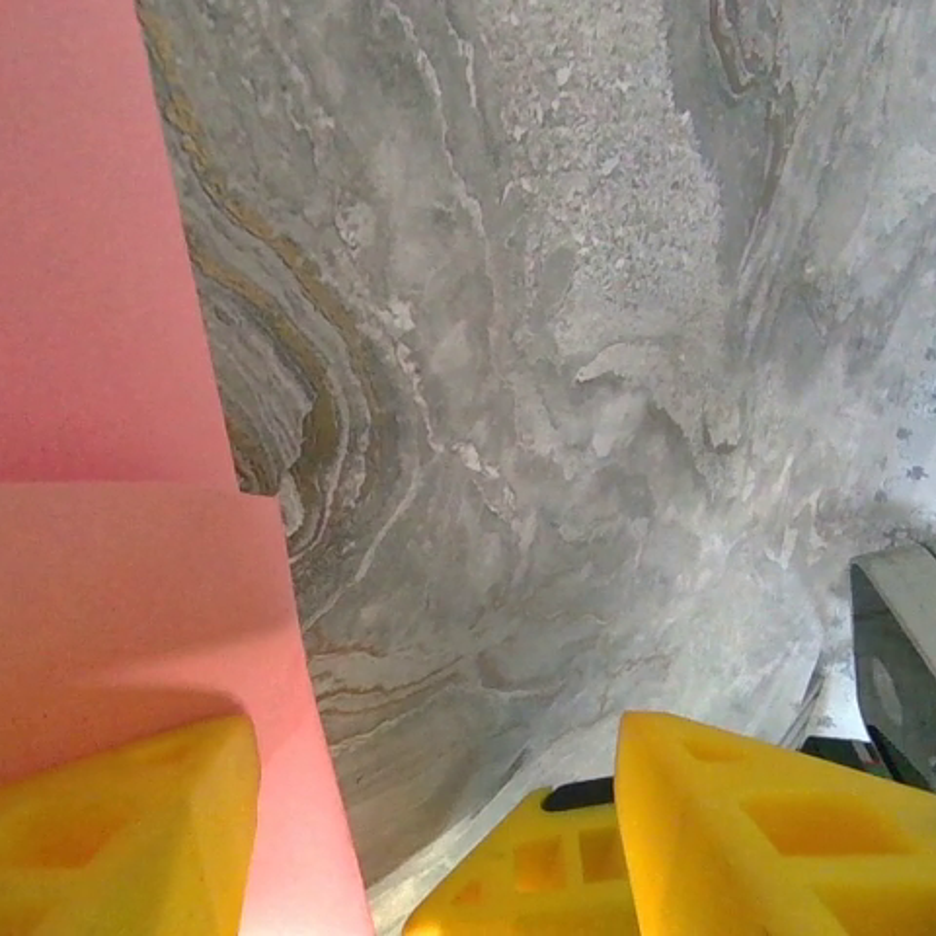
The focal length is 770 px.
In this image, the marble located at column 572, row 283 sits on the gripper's right.
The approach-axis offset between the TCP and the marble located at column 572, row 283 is 0.073 metres.
